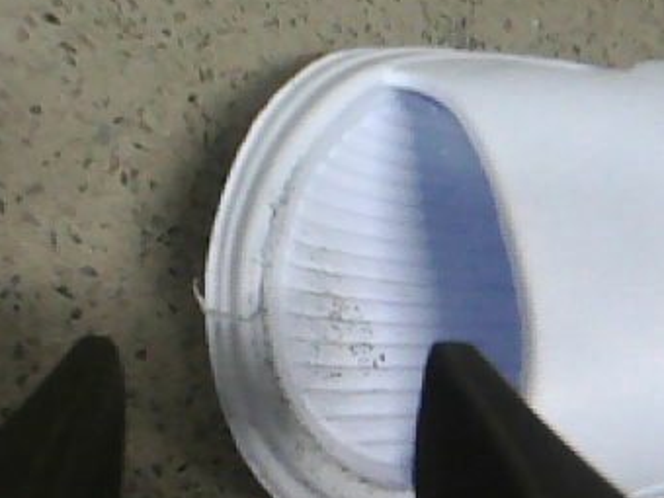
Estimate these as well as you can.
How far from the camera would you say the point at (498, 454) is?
In this image, the depth of the point at (498, 454) is roughly 9.1cm.
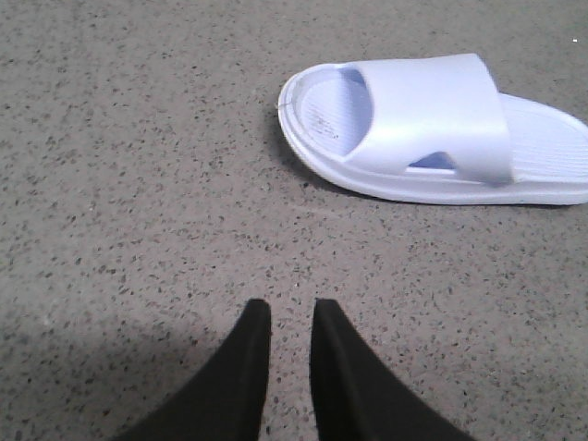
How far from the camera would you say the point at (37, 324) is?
In this image, the depth of the point at (37, 324) is roughly 19.1cm.
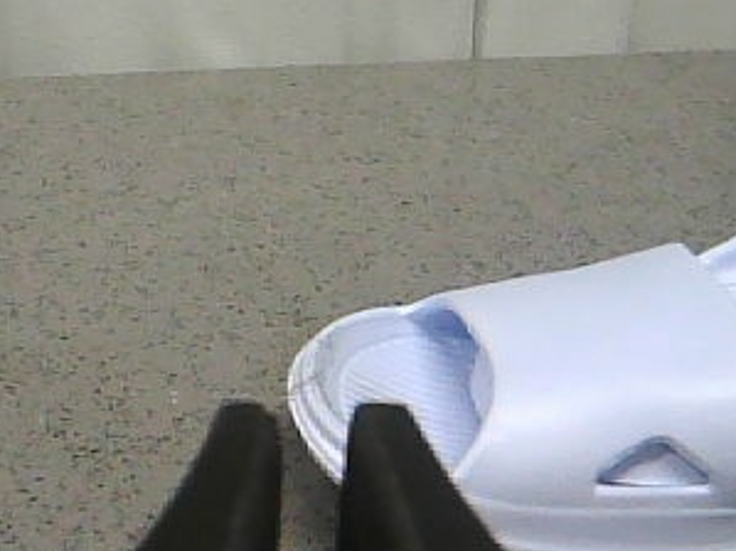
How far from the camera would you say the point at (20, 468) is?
In this image, the depth of the point at (20, 468) is roughly 35.0cm.
